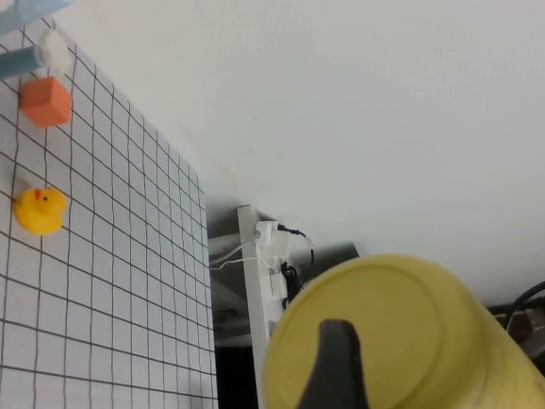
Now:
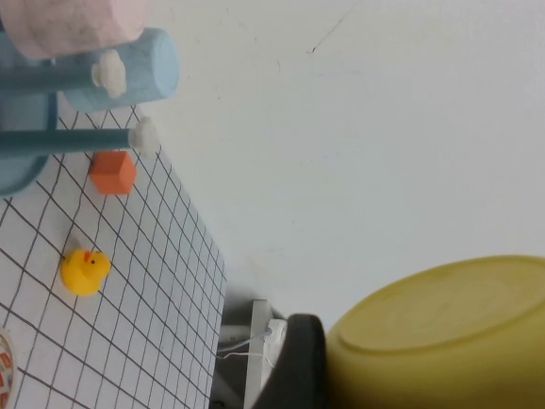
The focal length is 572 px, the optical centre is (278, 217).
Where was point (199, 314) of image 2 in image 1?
[182, 231]
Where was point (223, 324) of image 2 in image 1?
[212, 236]
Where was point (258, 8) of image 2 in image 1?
out of view
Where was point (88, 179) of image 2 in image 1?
[20, 115]
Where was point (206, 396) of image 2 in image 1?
[208, 306]
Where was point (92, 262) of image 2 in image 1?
[45, 199]
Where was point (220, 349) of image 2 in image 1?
[213, 261]
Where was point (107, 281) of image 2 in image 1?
[72, 216]
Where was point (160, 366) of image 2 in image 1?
[152, 288]
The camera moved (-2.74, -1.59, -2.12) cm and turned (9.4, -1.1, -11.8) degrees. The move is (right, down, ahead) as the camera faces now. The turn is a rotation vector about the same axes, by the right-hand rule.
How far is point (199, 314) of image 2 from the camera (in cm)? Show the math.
In image 1: (182, 231)
Lens distortion: small
Without the rotation = (182, 231) rotated by (-9.4, 1.1, 11.8) degrees = (181, 306)
Disparity in x = 181 - 199 = -18 px
Pixels from centre = 181 - 278 = -97 px
Depth = (focal length × move right - pixels from centre × move ahead) / disparity = (572 × (-2.74) - (-97) × (-2.12)) / (-18) = (-1567.28 - 205.64) / (-18) = -1772.92 / (-18) = 98.5 cm
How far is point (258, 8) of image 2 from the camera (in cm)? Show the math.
In image 1: out of view, so can't triangulate
Depth ≈ 64.3 cm
